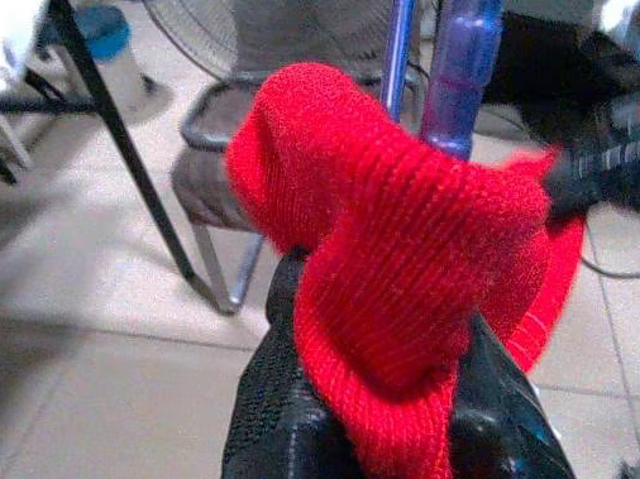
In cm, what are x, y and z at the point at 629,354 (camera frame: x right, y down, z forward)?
(59.8, 22.3, 98.2)

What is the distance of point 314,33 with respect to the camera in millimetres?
767

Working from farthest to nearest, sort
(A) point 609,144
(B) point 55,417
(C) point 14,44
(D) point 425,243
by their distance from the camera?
(B) point 55,417
(C) point 14,44
(A) point 609,144
(D) point 425,243

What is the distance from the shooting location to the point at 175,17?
758 mm

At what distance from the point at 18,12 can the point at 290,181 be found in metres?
0.721

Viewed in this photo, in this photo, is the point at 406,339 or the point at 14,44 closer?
the point at 406,339

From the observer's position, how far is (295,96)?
0.075 metres

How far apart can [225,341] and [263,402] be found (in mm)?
1045

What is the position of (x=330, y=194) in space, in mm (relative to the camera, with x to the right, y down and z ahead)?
(1, -6, 63)

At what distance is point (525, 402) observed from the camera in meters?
0.061

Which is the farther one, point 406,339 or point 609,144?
point 609,144

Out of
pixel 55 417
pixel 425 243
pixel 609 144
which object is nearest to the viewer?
pixel 425 243

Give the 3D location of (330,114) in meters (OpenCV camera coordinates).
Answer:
(0.001, -0.016, 0.065)

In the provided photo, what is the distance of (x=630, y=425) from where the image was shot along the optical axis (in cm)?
89.2

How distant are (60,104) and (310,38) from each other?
450 mm

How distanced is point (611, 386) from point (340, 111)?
1.070 meters

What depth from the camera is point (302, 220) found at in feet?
0.270

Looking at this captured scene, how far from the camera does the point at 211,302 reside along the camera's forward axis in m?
1.144

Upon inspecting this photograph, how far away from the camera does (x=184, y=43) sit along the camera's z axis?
796mm

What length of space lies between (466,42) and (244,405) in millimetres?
57

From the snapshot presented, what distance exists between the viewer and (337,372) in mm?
58

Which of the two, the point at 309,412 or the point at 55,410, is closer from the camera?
the point at 309,412
